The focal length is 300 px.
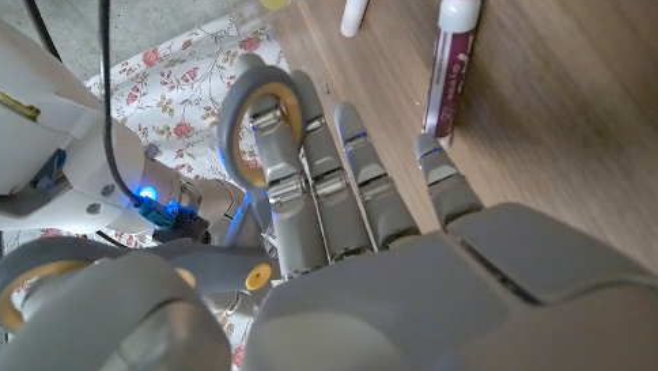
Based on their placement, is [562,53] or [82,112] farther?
[82,112]

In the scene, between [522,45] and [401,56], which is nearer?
[522,45]

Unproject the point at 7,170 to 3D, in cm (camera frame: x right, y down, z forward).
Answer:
(-15.7, -0.7, 13.5)

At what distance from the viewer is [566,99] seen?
0.401ft

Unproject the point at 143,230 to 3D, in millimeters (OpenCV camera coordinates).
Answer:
(-138, 30, 213)

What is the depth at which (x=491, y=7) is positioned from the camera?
13.8 centimetres

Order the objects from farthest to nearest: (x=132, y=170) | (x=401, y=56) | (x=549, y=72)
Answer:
(x=401, y=56) → (x=132, y=170) → (x=549, y=72)

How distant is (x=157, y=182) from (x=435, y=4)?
0.679ft

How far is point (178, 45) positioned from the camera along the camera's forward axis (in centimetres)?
91.0

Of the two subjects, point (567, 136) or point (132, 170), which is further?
point (132, 170)

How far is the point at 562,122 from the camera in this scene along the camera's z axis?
0.418 feet

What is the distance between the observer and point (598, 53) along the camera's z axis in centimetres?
10.6

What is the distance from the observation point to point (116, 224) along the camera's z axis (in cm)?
19.9

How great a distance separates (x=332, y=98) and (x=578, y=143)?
0.38 meters

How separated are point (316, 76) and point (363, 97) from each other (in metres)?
0.22

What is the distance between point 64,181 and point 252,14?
0.26m

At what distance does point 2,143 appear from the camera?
0.13m

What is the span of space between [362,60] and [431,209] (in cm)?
14.8

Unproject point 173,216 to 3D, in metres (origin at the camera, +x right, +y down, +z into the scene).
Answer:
(-0.109, 0.020, 0.203)

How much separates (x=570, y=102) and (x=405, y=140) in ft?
0.50

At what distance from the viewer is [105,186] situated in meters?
0.17

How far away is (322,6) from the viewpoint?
355 mm

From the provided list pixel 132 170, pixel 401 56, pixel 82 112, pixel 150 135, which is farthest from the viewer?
pixel 150 135
